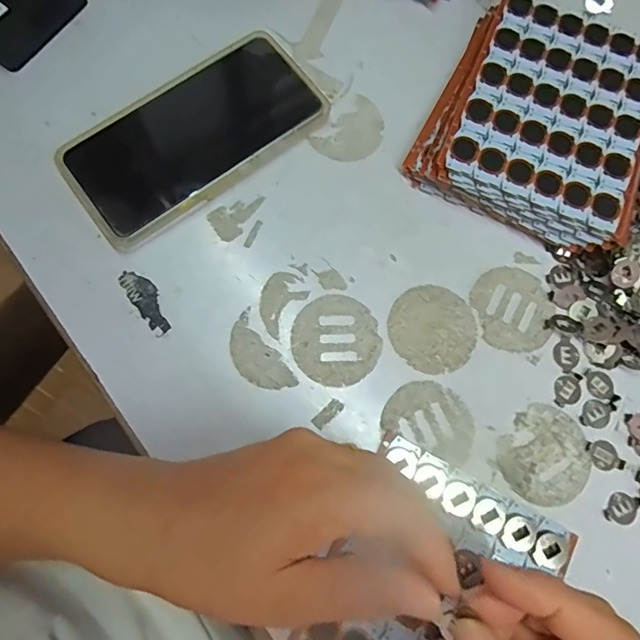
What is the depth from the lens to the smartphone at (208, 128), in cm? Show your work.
Opposite edges: (84, 208), (303, 70)
Actual size parallel to the image plane ≈ 17.1 cm
Size in pixels = √((303 − 84)² + (208 − 70)²) = 259 px
Focal length ≈ 480 px
Depth = focal length × actual size ÷ size in pixels = 480 × 17.1 ÷ 259 = 31.7 cm
